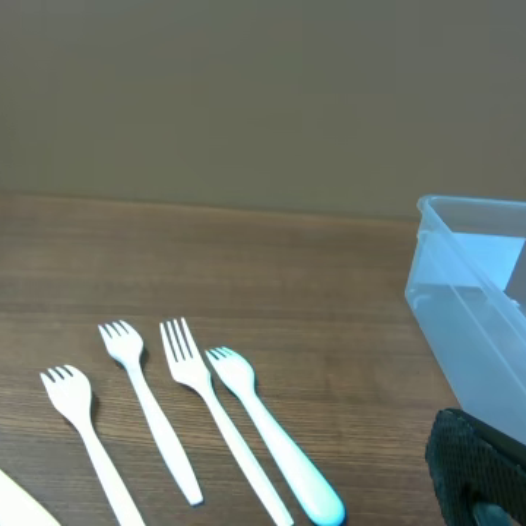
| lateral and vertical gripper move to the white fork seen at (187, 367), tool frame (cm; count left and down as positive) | 1.6, 15.2 |
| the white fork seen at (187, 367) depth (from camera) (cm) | 35.3 |
